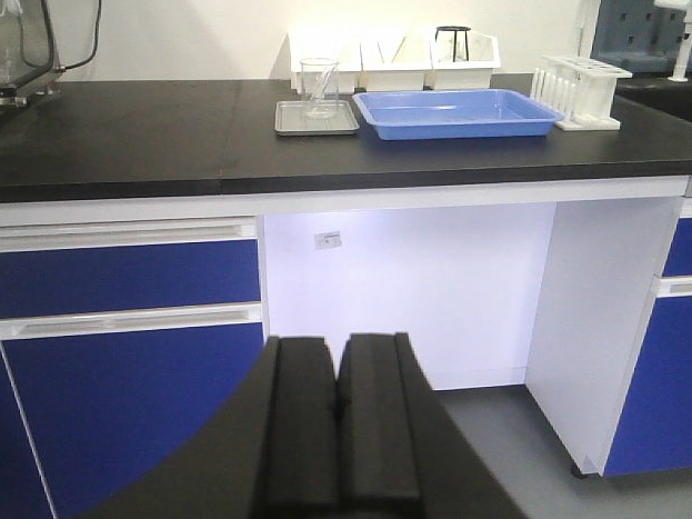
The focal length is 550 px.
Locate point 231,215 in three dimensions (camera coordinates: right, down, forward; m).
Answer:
(-0.161, -0.063, 0.765)

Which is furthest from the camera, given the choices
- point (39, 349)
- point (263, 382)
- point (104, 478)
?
point (104, 478)

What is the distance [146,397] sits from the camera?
89.7 cm

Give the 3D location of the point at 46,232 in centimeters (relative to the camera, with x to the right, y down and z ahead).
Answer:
(-41.4, -3.7, 75.1)

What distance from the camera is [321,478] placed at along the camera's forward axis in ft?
0.270

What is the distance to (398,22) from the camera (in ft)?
4.486

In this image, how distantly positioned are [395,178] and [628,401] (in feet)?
2.183

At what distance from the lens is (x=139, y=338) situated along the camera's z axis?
2.773ft

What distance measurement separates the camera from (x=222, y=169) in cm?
76.1

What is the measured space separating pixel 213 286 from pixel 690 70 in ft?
4.406

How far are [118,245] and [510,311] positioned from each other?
37.52 inches

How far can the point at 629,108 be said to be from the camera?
108.7cm

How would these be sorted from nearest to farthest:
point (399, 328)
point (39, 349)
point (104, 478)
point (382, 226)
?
point (39, 349) → point (104, 478) → point (382, 226) → point (399, 328)

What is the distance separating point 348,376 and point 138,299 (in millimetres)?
779

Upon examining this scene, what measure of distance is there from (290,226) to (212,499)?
3.688 feet

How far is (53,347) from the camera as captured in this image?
32.81 inches

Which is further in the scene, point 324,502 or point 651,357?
point 651,357

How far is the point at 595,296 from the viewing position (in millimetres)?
1118

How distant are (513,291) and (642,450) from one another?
0.416m

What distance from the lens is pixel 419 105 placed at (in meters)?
1.086

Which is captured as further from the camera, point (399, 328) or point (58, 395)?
point (399, 328)

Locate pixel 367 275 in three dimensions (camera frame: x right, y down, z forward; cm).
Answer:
(4.8, 3.6, 126.5)

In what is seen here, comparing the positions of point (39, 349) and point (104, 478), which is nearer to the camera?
point (39, 349)
